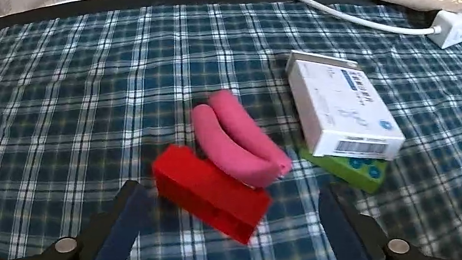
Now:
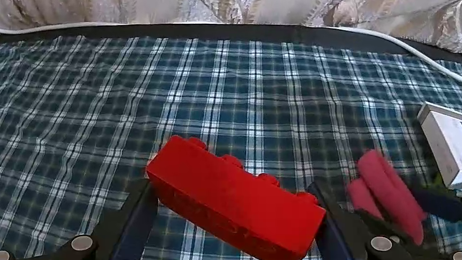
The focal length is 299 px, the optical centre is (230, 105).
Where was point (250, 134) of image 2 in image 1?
[84, 106]
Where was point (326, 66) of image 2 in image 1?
[184, 24]
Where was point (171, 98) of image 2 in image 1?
[22, 81]
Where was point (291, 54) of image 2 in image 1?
[147, 17]
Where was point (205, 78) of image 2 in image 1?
[55, 56]
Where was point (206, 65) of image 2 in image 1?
[60, 42]
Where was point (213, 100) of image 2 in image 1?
[56, 77]
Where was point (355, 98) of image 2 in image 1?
[209, 53]
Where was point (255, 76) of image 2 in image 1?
[103, 46]
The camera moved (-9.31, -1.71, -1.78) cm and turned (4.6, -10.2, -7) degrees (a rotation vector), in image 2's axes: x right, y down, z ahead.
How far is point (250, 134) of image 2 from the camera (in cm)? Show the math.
In image 1: (84, 106)
Lens distortion: too large to triangulate
Estimated depth ≈ 25.0 cm
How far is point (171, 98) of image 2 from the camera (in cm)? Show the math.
In image 1: (22, 81)
Lens distortion: too large to triangulate
Estimated depth ≈ 28.1 cm
